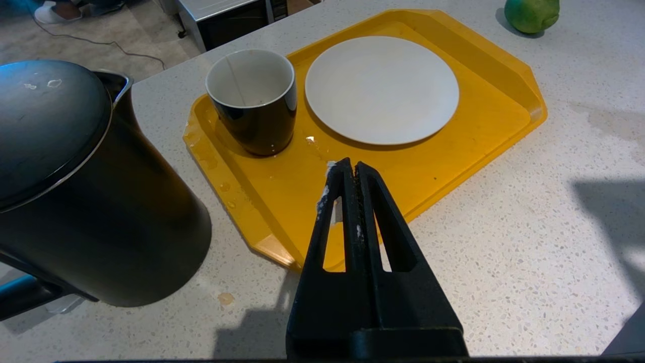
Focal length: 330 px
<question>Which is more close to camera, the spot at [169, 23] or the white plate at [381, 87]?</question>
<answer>the white plate at [381, 87]</answer>
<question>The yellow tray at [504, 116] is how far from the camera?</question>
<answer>The camera is 43.4cm from the yellow tray at [504, 116].</answer>
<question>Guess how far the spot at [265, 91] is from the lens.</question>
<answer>About 38.6cm.</answer>
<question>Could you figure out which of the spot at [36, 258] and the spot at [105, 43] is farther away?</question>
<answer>The spot at [105, 43] is the more distant one.</answer>
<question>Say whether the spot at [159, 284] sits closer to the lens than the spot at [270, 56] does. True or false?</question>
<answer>True</answer>
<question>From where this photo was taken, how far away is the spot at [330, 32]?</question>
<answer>The spot at [330, 32] sits about 53.4cm away.</answer>
